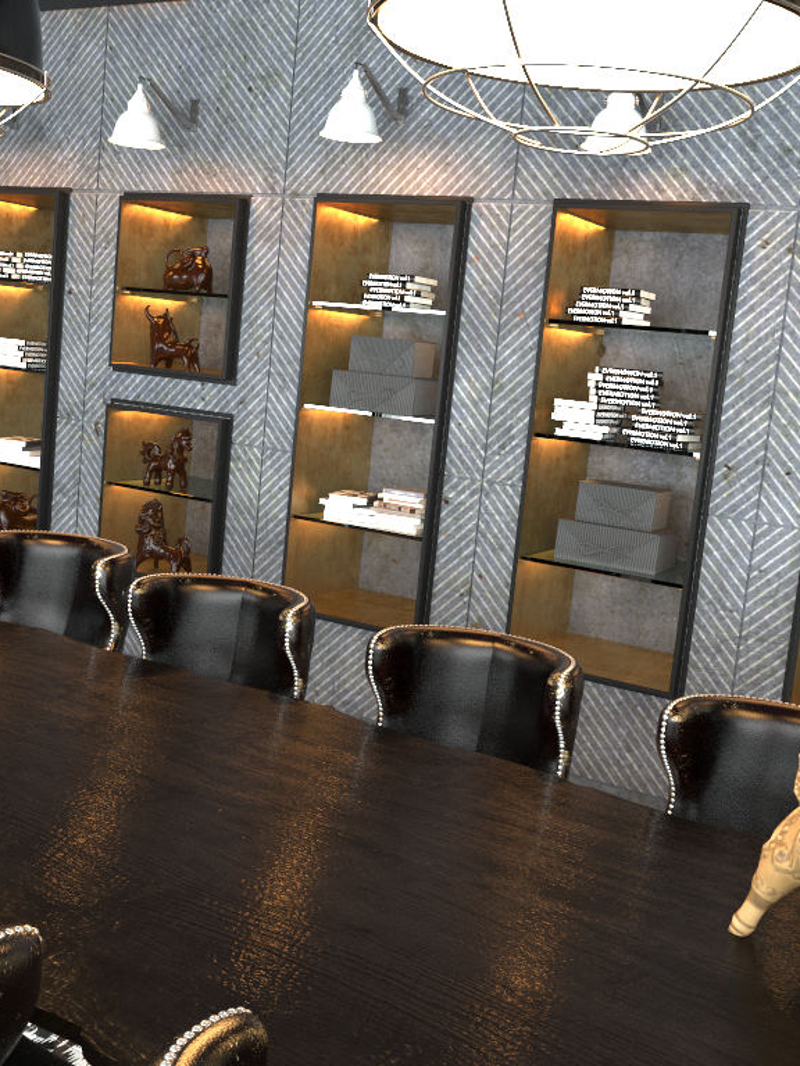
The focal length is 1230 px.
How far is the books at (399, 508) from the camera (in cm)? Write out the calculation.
Edge pixels: (373, 505), (424, 511)
Actual span ~ 22.4 cm
Apparent span = sqrt((424 - 373)**2 + (511 - 505)**2) = 51 px
Depth = focal length * actual span / apparent span = 1230 * 22.4 / 51 = 540.2 cm
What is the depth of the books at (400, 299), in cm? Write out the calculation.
Edge pixels: (360, 301), (432, 299)
Actual span ~ 31.2 cm
Apparent span = sqrt((432 - 360)**2 + (301 - 299)**2) = 72 px
Depth = focal length * actual span / apparent span = 1230 * 31.2 / 72 = 533.0 cm
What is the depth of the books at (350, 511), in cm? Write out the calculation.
Edge pixels: (324, 513), (371, 510)
Actual span ~ 21.3 cm
Apparent span = sqrt((371 - 324)**2 + (513 - 510)**2) = 47 px
Depth = focal length * actual span / apparent span = 1230 * 21.3 / 47 = 557.4 cm
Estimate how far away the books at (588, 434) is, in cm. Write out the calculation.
Edge pixels: (555, 429), (614, 435)
Actual span ~ 23.9 cm
Apparent span = sqrt((614 - 555)**2 + (435 - 429)**2) = 59 px
Depth = focal length * actual span / apparent span = 1230 * 23.9 / 59 = 498.3 cm
